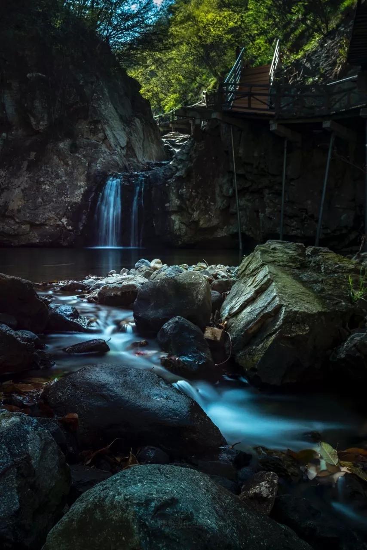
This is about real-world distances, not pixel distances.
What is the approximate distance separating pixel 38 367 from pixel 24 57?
2119 centimetres

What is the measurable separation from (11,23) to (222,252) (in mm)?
14959

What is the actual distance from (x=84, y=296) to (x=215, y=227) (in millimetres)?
12598

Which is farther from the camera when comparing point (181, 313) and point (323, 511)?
point (181, 313)

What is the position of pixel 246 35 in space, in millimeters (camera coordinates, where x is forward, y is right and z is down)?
(28547, 4233, -16250)

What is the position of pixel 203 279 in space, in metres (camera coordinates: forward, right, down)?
(5.37, 0.25, 0.05)

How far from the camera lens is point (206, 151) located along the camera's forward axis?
19.1 metres

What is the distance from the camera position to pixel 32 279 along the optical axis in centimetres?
947

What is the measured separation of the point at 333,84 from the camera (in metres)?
13.9

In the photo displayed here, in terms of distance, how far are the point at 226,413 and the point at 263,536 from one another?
6.85 ft

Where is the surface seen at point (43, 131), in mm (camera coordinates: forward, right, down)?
(20719, -6874, -7064)

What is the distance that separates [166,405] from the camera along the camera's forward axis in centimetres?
293

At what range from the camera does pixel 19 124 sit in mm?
20531

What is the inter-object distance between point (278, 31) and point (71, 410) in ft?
100

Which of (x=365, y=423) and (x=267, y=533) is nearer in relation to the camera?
(x=267, y=533)

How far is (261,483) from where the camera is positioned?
7.57 feet

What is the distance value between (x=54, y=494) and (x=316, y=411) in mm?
2536

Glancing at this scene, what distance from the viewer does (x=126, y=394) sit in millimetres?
2982

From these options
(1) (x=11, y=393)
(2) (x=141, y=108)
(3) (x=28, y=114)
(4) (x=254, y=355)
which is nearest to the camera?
(1) (x=11, y=393)

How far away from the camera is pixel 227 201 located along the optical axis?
1914 cm

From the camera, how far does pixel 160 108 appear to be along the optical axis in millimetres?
40000

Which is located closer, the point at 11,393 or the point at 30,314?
the point at 11,393

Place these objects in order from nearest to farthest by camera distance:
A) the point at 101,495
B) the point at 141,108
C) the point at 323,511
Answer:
the point at 101,495 → the point at 323,511 → the point at 141,108
